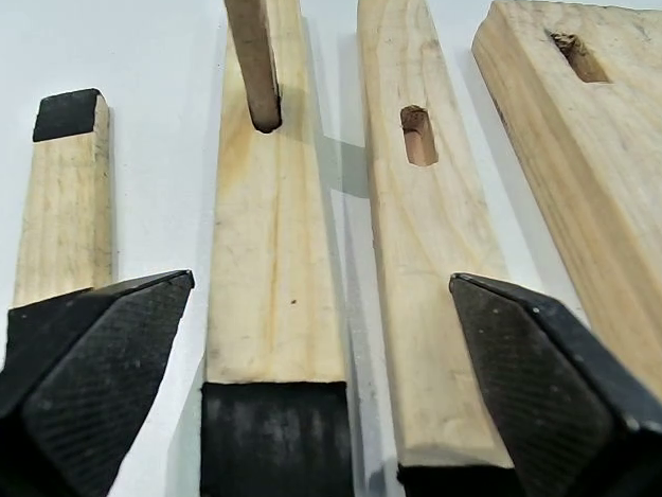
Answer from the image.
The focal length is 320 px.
pixel [272, 377] distance to camera (meters):
0.082
pixel [109, 359] z-depth (meters):
0.067
pixel [85, 330] distance to camera (meters):
0.063
depth at pixel [284, 307] (meters):
0.093
pixel [562, 315] camera distance (meters):
0.065
